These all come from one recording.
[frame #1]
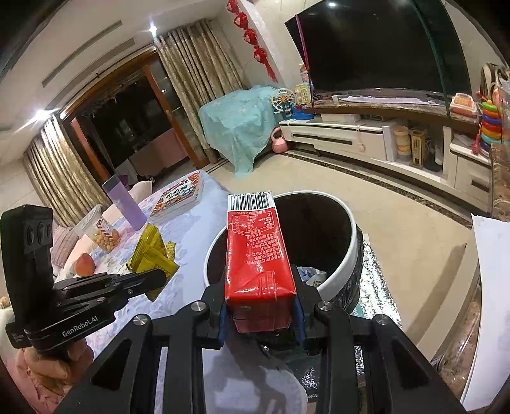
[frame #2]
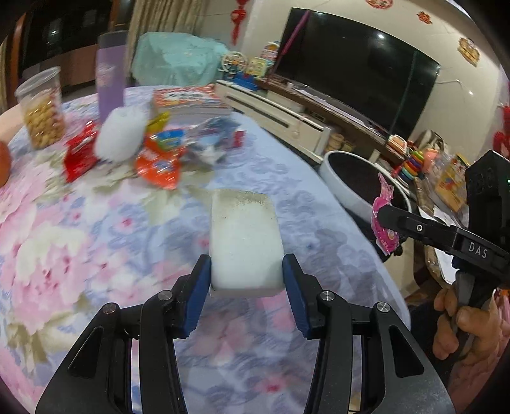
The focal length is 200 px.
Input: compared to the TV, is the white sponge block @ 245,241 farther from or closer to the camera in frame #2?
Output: Closer
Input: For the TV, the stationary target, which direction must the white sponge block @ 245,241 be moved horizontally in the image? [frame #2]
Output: Right
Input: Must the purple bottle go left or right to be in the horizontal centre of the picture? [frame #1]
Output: Right
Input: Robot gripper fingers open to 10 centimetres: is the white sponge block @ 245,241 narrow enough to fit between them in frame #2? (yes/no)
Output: Yes
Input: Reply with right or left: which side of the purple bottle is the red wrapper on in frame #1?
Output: Right
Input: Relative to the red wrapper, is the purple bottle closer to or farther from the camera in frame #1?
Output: Farther
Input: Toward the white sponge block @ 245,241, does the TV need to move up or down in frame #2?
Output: Down
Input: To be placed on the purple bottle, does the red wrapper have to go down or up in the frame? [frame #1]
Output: Up
